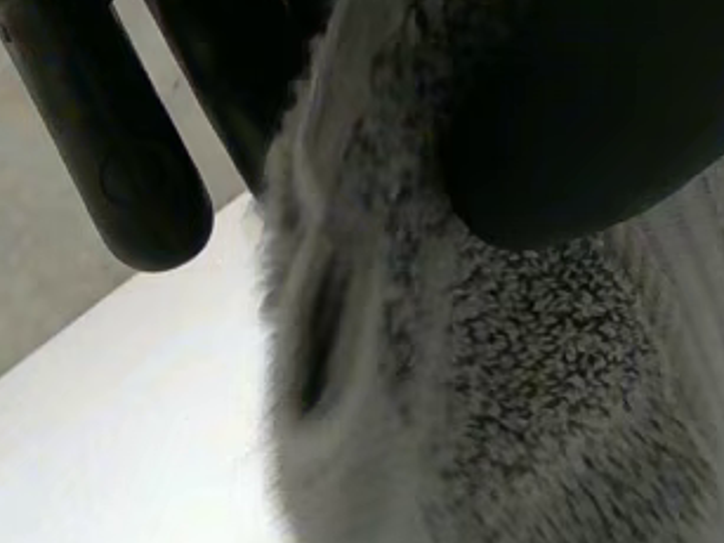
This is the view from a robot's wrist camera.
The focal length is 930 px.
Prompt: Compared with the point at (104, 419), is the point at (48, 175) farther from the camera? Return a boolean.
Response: true

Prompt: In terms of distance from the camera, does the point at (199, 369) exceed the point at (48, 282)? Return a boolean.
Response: false

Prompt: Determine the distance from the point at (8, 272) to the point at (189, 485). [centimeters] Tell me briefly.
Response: Around 30.8 cm.

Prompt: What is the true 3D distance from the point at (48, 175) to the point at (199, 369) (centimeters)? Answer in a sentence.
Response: It's about 23.0 cm.

